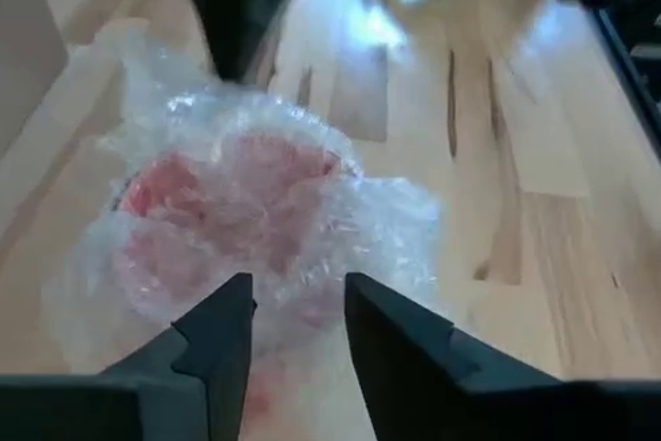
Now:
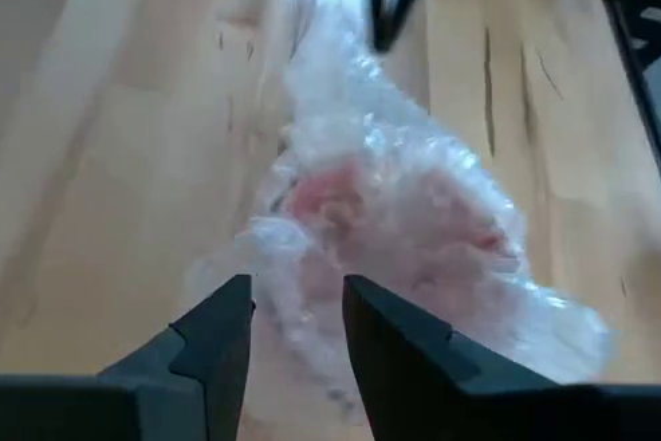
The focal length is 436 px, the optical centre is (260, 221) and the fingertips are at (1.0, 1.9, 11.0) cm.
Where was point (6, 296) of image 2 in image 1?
out of view
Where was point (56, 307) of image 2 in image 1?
[7, 318]
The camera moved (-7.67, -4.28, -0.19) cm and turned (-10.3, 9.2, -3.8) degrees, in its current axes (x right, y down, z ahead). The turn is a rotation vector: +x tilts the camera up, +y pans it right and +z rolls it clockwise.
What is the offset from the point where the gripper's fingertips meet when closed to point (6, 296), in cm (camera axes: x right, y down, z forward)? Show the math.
Match in image 1: out of view, so can't triangulate
Depth by eye ≈ 21.7 cm
Right of the camera ≈ -12.8 cm
Down from the camera ≈ 3.8 cm
Offset = (right, down, depth) - fingertips = (-12.8, 3.8, 21.7) - (1.0, 1.9, 11.0) = (-13.8, 1.9, 10.7) cm
Is that point where the fingertips would close? no
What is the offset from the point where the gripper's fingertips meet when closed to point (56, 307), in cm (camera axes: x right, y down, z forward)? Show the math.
Match in image 1: (7, 318)
Lens distortion: small
With the camera's turn undone = (7, 318) rotated by (10.3, -9.2, 3.8) degrees = (-94, 224)
Parallax in x = -94 - 56 = -150 px
Pixels from centre = -94 - 260 = -354 px
Depth = (focal length * move right - pixels from centre * move ahead) / parallax = (436 * (-7.67) - (-354) * (-0.19)) / (-150) = (-3344.12 - 67.26) / (-150) = -3411.38 / (-150) = 22.7 cm
Right of the camera = (x - centre x) * depth / focal length = (56 - 260) * 22.7 / 436 = -10.6 cm
Down from the camera = (y - centre y) * depth / focal length = (307 - 221) * 22.7 / 436 = 4.5 cm
Offset = (right, down, depth) - fingertips = (-10.6, 4.5, 22.7) - (1.0, 1.9, 11.0) = (-11.6, 2.6, 11.7) cm
Is that point where the fingertips would close? no
